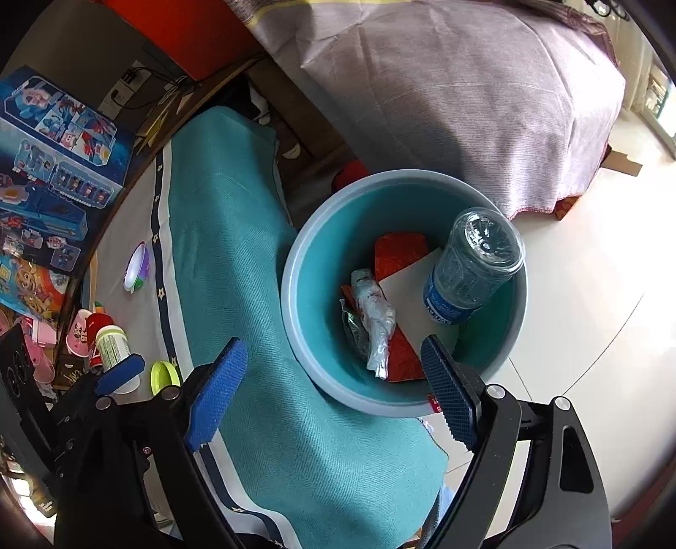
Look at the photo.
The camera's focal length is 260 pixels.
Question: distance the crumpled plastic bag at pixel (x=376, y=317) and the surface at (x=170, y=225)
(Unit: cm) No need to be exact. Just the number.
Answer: 29

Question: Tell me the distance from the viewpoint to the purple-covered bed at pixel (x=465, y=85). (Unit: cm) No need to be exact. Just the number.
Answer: 20

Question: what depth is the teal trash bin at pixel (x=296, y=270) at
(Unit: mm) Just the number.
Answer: 272

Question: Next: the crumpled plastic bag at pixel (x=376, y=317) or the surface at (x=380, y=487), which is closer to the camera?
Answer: surface at (x=380, y=487)

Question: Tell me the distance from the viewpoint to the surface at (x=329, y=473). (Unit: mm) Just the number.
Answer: 154

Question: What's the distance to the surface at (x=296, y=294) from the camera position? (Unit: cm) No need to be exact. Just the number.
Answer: 27

